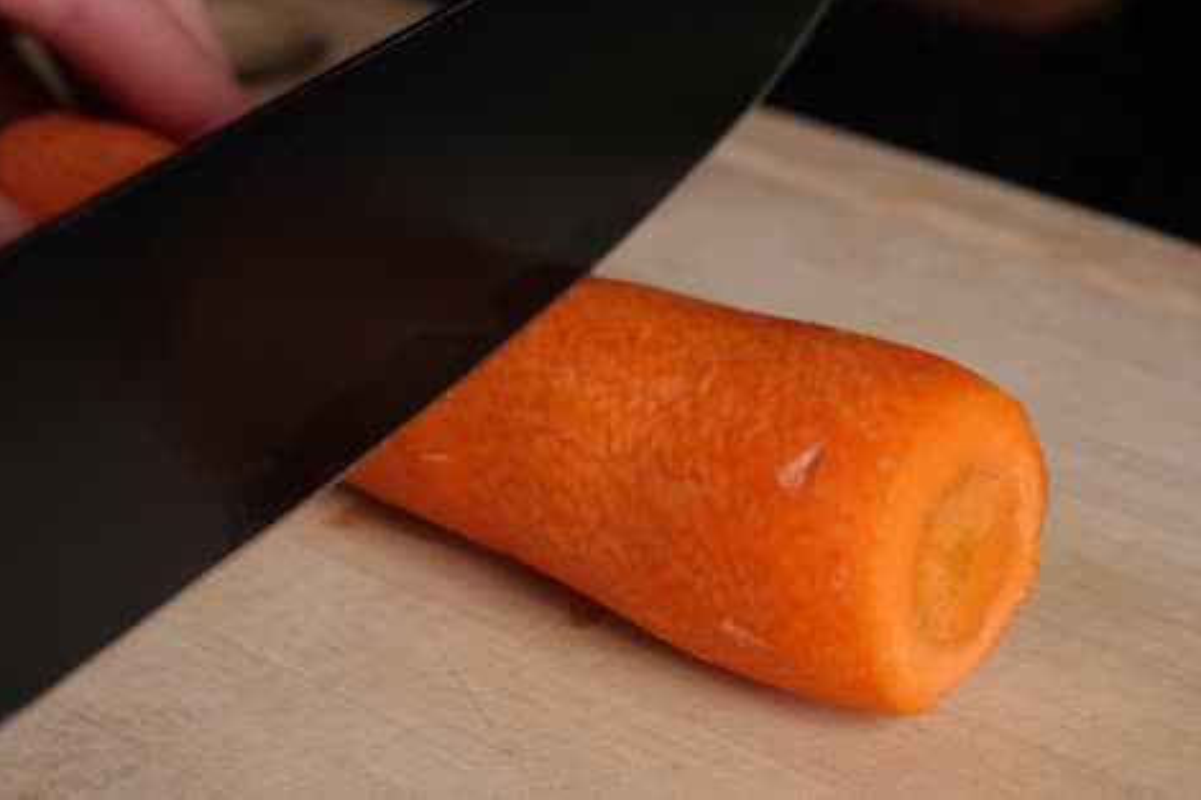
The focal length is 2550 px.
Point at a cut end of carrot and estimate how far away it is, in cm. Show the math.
Pixel: (962, 545)
Edges: (918, 711), (1000, 392)
Size in pixels = √((1000 − 918)² + (711 − 392)²) = 329 px
Real size ≈ 3.6 cm
Depth = focal length × real size / size in pixels = 2550 × 3.6 / 329 = 27.9 cm
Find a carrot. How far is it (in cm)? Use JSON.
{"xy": [739, 489], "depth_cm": 27.7}
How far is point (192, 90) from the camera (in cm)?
35.5
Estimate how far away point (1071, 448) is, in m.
0.325
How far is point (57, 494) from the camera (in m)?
0.249
